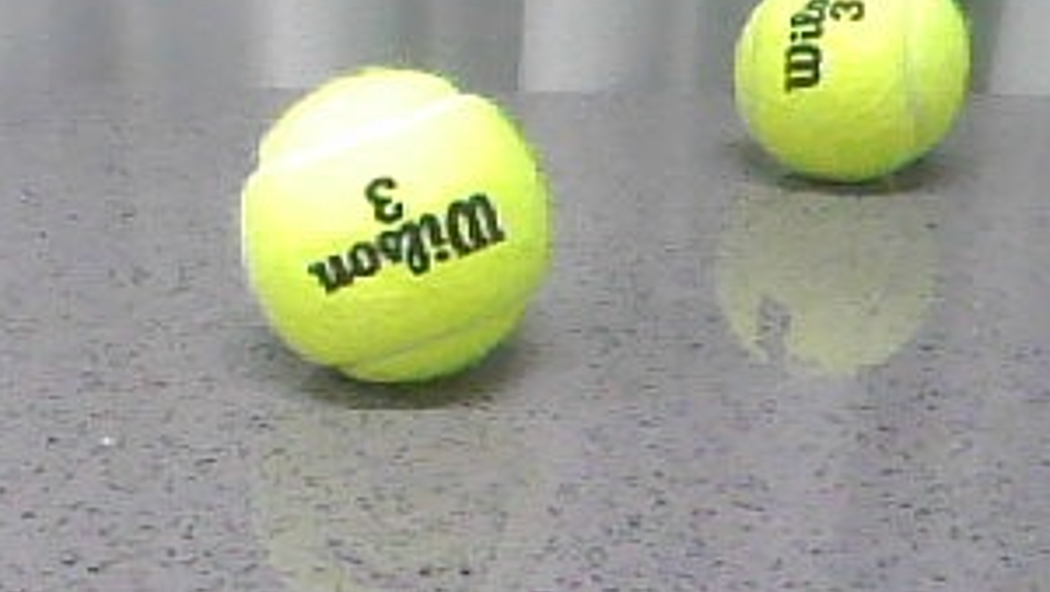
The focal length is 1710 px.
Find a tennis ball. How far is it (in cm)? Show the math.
Pixel: (393, 197)
Opposite edges: (395, 71), (395, 380)
Size in the image = 380 − 71 = 309 px
True size ≈ 6.6 cm
Distance from the camera = focal length × true size ÷ size in the image = 1710 × 6.6 ÷ 309 = 36.5 cm
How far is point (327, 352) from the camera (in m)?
0.369
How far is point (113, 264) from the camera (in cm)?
46.0
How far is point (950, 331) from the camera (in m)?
0.418
